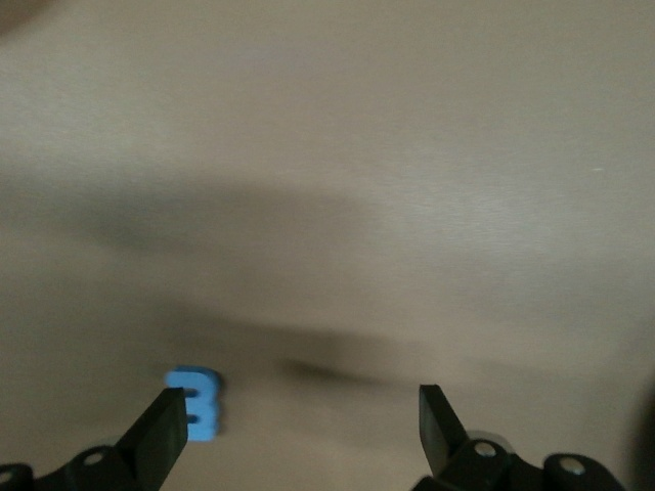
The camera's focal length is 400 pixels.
[request] What's the camera's distance to the point at (380, 461)? (in centimetres)
[reply] 20.9 centimetres.
[request] The point at (139, 172) is how far from the camera? (in centimetres)
[reply] Approximately 19.6 centimetres.
[request] please estimate depth for the point at (250, 310)
(in centimetres)
[reply] Its depth is about 20.2 centimetres.
[request] Depth to the point at (588, 86), please. (in centimetres)
[reply] The camera is 19.4 centimetres from the point at (588, 86).
[request] What's the distance from my viewpoint to the point at (381, 48)? (in centimetres)
[reply] About 19.2 centimetres from the camera.
[request] Depth of the point at (385, 305) from the viewer? (in centimetres)
[reply] Somewhere near 20.2 centimetres.
